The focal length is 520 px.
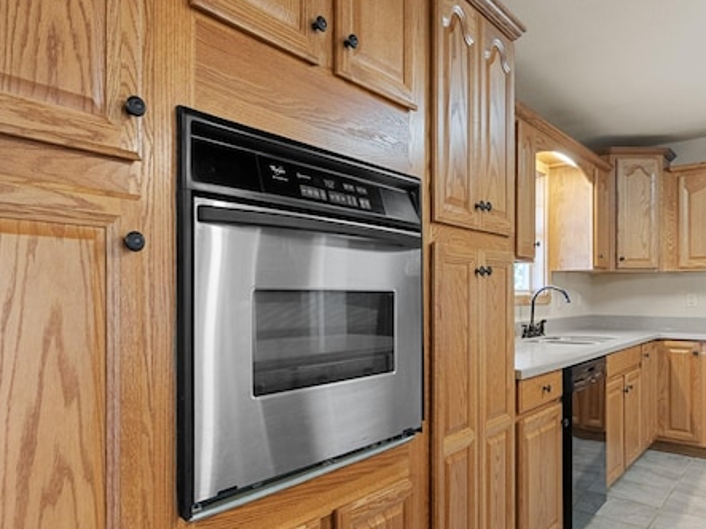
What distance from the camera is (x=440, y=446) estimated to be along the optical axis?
149 centimetres

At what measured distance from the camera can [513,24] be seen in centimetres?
195

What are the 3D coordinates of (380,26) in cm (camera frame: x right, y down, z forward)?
(6, -59, 133)

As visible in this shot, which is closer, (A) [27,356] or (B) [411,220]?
(A) [27,356]

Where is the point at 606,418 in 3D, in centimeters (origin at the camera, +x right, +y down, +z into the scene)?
(136, 84, 285)

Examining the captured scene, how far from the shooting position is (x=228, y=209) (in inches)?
35.7

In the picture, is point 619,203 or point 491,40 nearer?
point 491,40

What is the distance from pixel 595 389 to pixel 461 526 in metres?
1.42

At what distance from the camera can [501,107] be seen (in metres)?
1.91

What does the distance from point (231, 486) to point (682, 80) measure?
348 cm

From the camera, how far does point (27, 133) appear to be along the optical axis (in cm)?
68

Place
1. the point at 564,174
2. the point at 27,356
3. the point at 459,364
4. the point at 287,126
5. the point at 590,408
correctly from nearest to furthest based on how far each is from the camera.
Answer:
the point at 27,356 < the point at 287,126 < the point at 459,364 < the point at 590,408 < the point at 564,174

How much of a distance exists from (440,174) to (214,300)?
0.88 m

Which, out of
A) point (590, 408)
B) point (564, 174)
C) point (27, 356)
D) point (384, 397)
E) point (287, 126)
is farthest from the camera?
point (564, 174)

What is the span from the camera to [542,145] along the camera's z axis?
2.98m

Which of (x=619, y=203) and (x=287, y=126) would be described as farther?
(x=619, y=203)

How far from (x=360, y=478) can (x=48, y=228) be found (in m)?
0.89

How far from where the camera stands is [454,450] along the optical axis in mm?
1572

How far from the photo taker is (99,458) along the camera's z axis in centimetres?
74

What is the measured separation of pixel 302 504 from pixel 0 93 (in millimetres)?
908

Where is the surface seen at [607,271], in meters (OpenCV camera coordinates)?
(1.98, 0.07, 4.18)

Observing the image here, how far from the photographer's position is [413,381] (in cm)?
137

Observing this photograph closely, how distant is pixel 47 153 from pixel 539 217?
378 cm
